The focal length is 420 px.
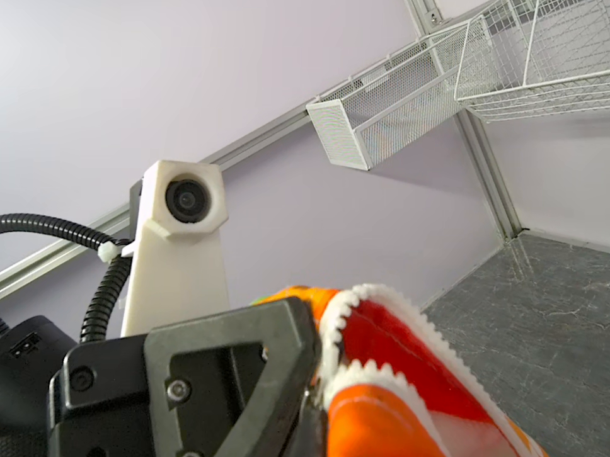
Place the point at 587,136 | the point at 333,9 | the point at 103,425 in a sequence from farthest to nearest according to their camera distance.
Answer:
the point at 333,9 > the point at 587,136 > the point at 103,425

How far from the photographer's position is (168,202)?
0.621 ft

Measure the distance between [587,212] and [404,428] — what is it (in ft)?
2.42

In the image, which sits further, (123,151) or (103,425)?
(123,151)

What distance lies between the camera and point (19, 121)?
58.1 cm

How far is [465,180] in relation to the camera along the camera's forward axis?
0.82 meters

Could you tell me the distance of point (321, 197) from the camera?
735 mm

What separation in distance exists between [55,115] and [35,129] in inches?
1.19

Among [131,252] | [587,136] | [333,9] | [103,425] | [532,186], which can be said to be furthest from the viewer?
[532,186]

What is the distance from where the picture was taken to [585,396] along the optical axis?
0.46 m

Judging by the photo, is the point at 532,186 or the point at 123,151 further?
the point at 532,186

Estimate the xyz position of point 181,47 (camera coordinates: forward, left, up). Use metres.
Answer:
(0.627, 0.183, 0.256)

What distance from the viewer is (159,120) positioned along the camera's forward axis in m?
0.63

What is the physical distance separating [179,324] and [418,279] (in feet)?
2.35

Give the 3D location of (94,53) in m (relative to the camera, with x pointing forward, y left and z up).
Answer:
(0.594, 0.294, 0.232)

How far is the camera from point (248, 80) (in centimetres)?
66.2

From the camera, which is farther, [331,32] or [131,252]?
[331,32]

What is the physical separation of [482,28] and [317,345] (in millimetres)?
638

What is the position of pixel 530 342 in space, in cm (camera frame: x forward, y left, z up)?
(56.4, -30.2, -14.0)

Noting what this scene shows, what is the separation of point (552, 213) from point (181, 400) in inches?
30.17

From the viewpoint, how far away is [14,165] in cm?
58.6

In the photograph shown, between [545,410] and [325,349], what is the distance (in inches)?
18.93

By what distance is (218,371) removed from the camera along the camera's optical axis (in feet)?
0.51
